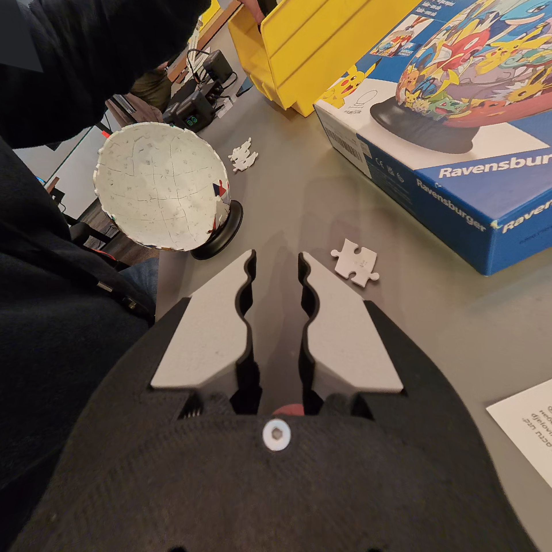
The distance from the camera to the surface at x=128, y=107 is 1.428 metres.
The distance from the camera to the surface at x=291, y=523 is 0.039 metres.
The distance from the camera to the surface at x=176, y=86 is 1.309 metres.
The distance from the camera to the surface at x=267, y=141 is 0.334 metres.
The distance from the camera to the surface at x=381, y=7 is 0.238 metres.
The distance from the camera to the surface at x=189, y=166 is 0.290 metres.
